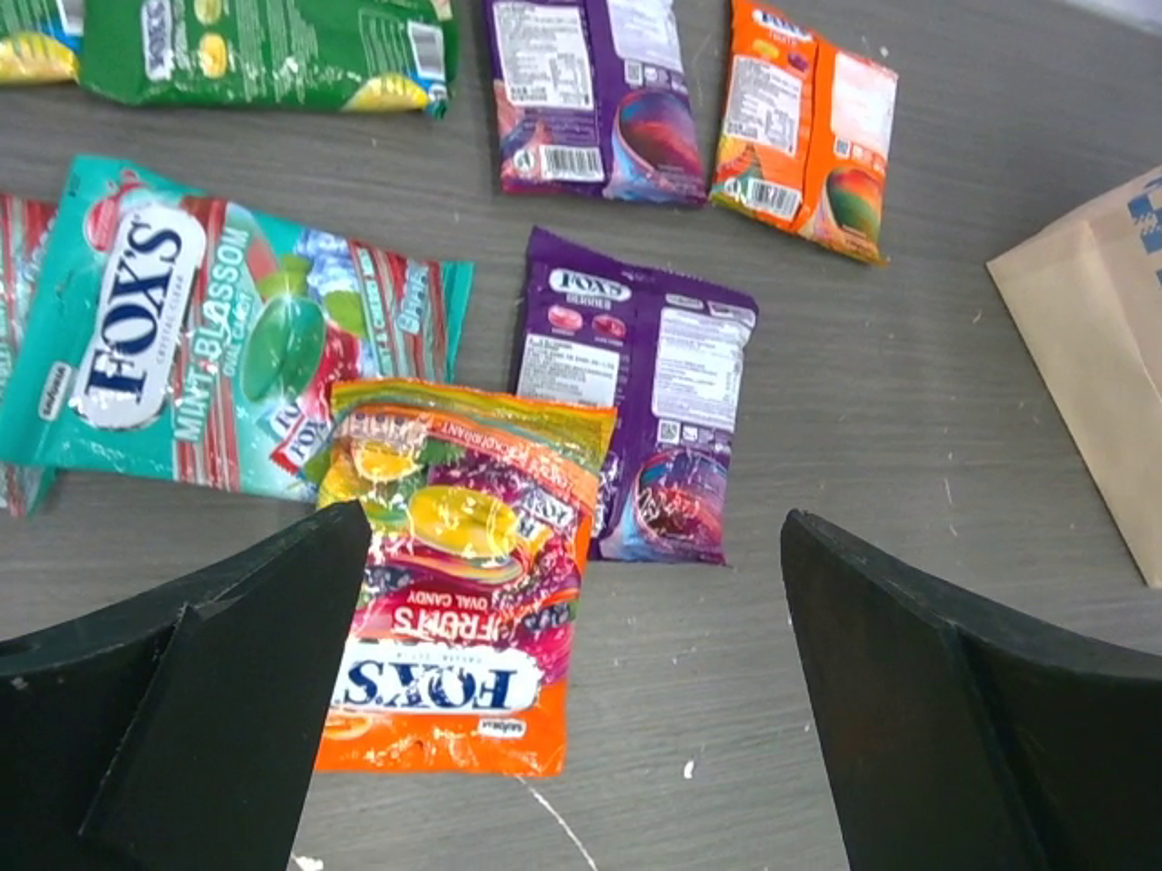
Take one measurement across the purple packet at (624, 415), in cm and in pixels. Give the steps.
Real span ≈ 16.4 cm
Endpoints: (605, 557), (644, 269)
Span in pixels = √((644 − 605)² + (557 − 269)²) = 291 px
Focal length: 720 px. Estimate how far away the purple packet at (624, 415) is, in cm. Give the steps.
Distance = focal length × real span ÷ span in pixels = 720 × 16.4 ÷ 291 = 40.6 cm
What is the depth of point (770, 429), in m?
0.434
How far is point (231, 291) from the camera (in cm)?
30.8
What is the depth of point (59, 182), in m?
0.314
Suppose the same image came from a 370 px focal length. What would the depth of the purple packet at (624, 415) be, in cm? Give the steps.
Distance = focal length × real span ÷ span in pixels = 370 × 16.4 ÷ 291 = 20.9 cm
